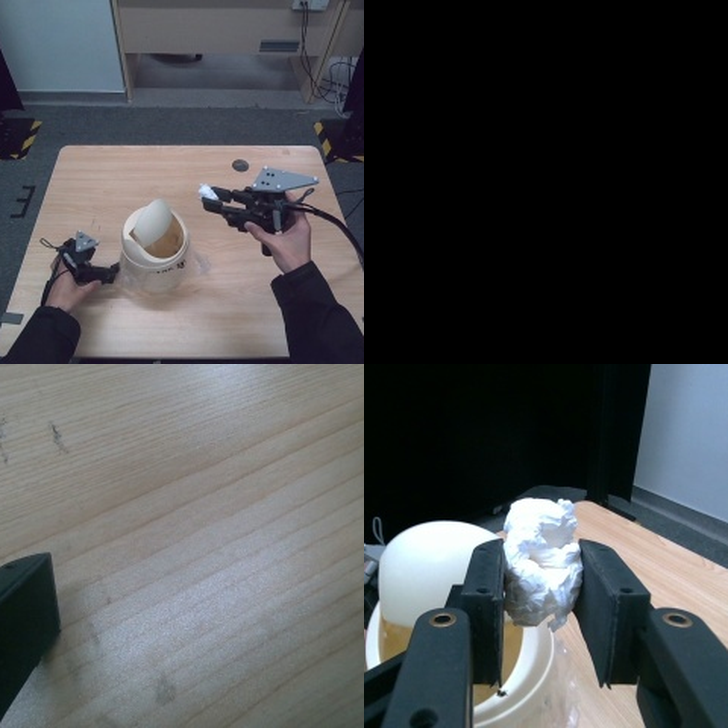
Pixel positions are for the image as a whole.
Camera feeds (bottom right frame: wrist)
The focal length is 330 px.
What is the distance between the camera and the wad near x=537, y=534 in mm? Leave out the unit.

98

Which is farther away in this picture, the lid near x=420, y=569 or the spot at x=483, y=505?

spot at x=483, y=505

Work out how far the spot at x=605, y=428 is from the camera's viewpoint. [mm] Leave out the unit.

1566

